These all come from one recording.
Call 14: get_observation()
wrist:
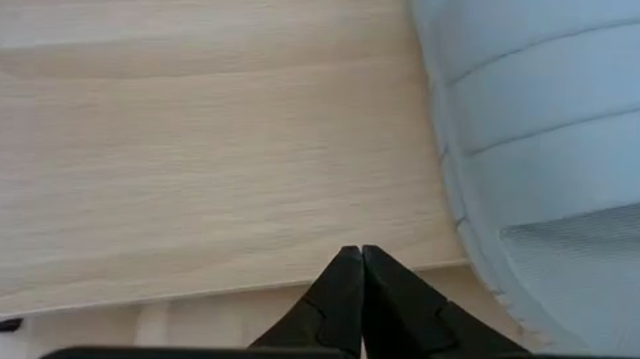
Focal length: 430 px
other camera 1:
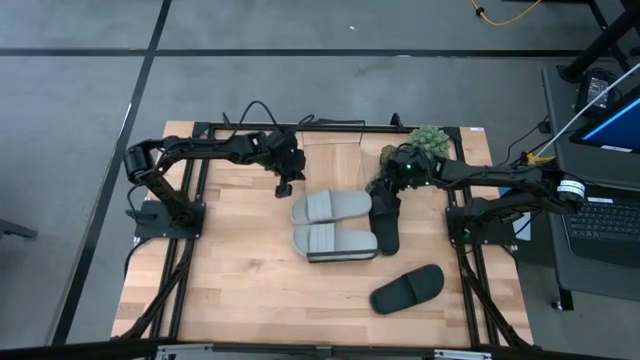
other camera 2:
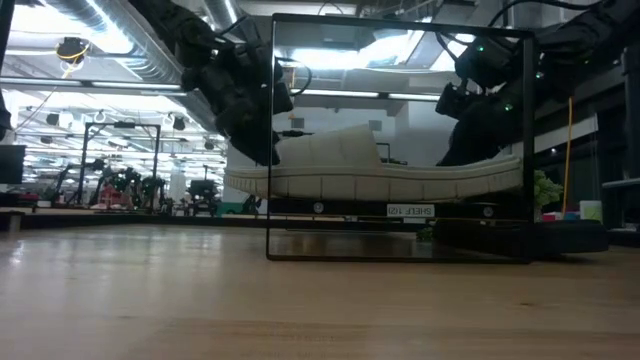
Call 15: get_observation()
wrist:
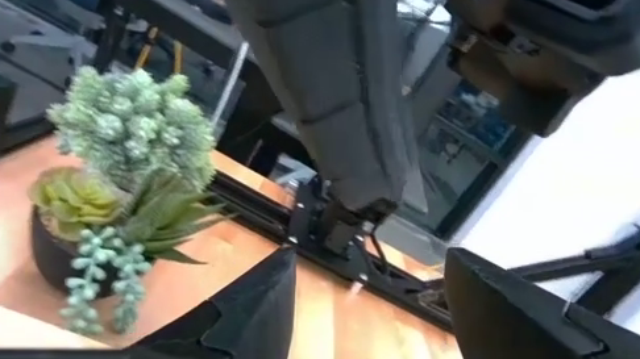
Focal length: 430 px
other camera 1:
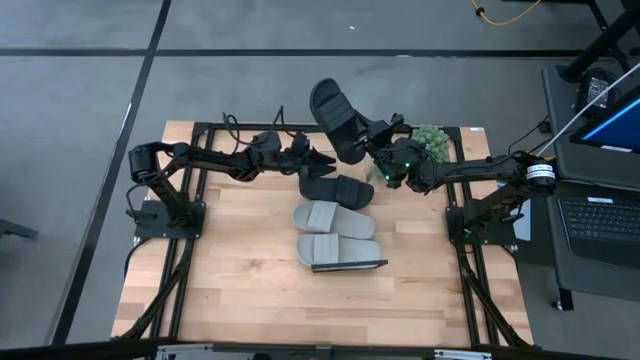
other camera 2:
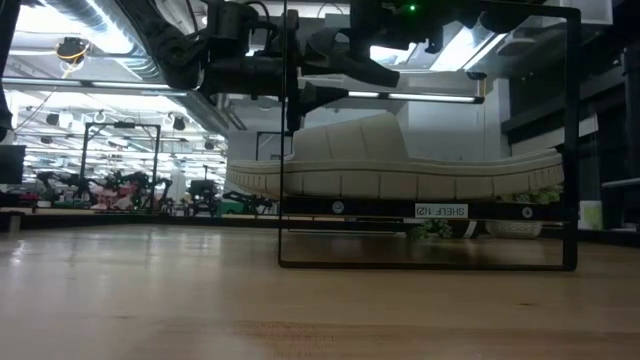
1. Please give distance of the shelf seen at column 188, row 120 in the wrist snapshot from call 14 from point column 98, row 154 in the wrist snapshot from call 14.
1.5 in
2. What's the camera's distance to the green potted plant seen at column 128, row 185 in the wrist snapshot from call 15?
14.2 in
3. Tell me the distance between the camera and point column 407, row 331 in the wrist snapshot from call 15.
21.9 in
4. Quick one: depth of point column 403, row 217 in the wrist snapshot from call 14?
6.7 in
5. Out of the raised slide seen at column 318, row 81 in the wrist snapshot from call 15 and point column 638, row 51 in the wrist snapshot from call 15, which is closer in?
The raised slide seen at column 318, row 81 in the wrist snapshot from call 15
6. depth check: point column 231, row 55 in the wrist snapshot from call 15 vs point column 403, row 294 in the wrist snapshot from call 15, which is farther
Point column 231, row 55 in the wrist snapshot from call 15
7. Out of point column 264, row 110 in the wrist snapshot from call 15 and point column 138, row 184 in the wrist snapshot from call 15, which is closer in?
Point column 138, row 184 in the wrist snapshot from call 15
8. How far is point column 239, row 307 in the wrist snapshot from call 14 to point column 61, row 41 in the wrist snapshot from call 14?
5.7 in
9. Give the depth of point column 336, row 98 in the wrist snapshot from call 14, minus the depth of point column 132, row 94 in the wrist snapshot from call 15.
-7.8 in
